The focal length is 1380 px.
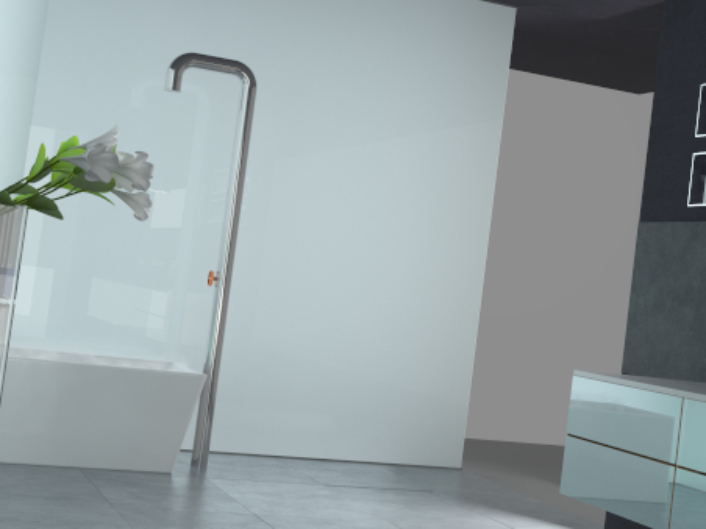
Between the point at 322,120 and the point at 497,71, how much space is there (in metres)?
1.54

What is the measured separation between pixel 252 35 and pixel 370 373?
275cm

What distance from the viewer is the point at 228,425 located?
10526mm

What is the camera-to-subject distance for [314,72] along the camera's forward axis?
1067 cm

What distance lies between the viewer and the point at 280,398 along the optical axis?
10641 mm

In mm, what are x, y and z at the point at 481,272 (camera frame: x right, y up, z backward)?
(1041, -64, -11146)

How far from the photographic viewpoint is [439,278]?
1103 cm

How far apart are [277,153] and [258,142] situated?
16cm

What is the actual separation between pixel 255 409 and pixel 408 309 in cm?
142

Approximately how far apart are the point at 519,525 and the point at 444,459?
2527 millimetres

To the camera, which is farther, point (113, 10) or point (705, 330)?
point (113, 10)

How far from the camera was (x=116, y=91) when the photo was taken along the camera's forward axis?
10.2 m

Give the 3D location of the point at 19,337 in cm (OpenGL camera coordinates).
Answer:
(-207, -46, -897)

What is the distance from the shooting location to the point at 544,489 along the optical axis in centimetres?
1060

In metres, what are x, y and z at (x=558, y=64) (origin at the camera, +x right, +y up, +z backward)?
(2.03, 1.98, -13.56)

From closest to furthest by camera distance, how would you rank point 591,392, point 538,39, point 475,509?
point 591,392 < point 475,509 < point 538,39

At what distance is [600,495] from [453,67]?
5804 millimetres

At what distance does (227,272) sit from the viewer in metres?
9.72

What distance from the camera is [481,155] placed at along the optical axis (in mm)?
11120

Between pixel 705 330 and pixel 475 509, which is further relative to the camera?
pixel 475 509

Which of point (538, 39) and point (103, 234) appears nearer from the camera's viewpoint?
point (103, 234)

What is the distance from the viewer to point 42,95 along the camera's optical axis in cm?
1005

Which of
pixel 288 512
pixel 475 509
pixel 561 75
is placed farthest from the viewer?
pixel 561 75
